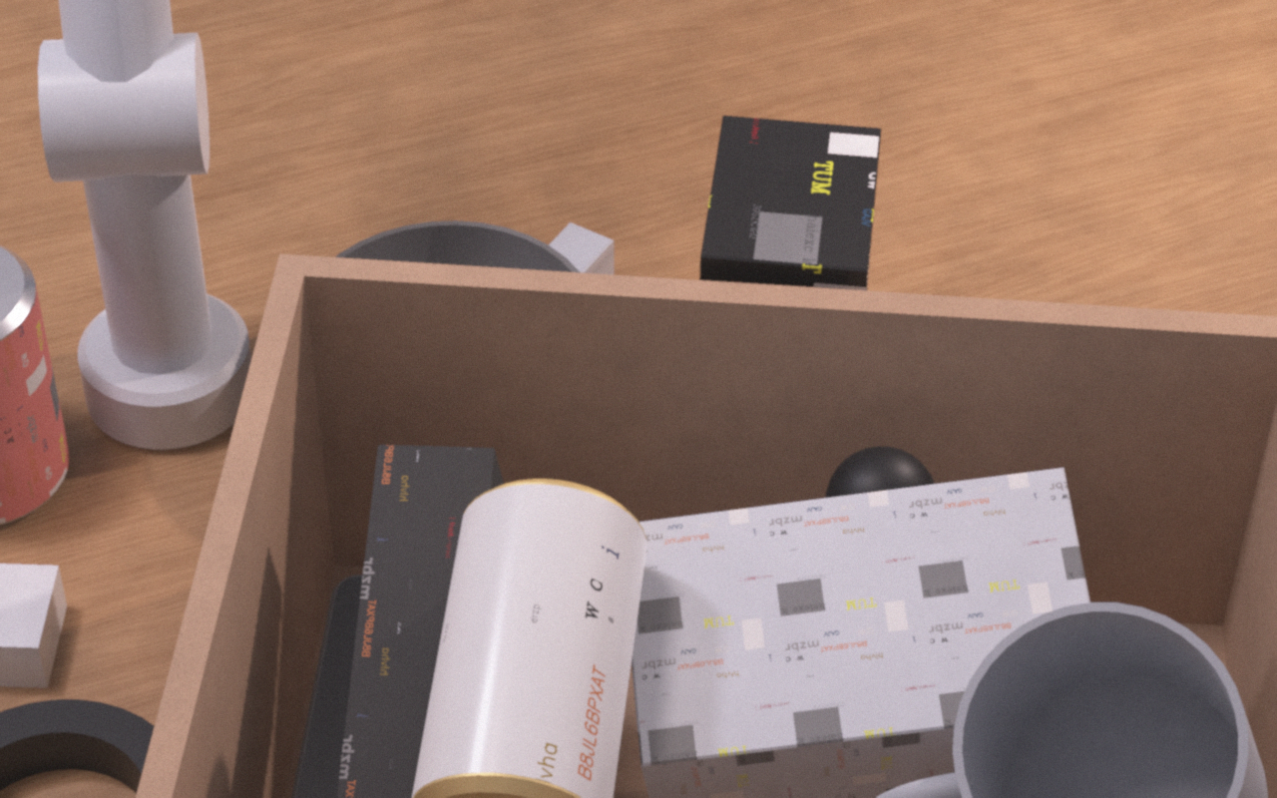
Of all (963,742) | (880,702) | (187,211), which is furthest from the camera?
(187,211)

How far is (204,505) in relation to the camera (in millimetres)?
1218

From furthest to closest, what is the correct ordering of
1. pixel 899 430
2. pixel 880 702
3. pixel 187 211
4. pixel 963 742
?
pixel 187 211 > pixel 899 430 > pixel 880 702 > pixel 963 742

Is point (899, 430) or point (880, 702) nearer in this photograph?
point (880, 702)

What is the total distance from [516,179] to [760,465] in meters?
0.305

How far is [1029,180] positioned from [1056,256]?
0.187 feet

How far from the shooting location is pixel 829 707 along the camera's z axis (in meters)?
0.963

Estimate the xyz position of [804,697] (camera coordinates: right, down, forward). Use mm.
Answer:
(58, 104, 966)

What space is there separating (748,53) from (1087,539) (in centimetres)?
40.9

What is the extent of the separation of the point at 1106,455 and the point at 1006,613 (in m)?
0.150

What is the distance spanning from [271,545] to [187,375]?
0.671 ft

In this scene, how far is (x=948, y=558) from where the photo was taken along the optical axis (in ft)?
3.244

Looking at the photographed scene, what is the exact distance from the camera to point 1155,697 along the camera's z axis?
941mm

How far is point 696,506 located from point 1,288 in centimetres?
30.2

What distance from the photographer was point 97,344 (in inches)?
48.77

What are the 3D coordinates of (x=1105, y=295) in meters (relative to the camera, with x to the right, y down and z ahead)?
(0.221, -0.049, 1.317)

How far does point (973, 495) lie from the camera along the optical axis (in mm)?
1001

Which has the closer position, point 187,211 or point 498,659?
point 498,659

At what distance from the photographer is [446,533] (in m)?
1.016

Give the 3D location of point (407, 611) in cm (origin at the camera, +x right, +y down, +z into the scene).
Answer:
(-8.3, 7.7, 100.4)

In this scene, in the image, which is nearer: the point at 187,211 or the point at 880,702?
the point at 880,702

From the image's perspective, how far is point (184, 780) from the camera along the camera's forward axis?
35.92 inches

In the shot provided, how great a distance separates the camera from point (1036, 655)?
2.970 feet
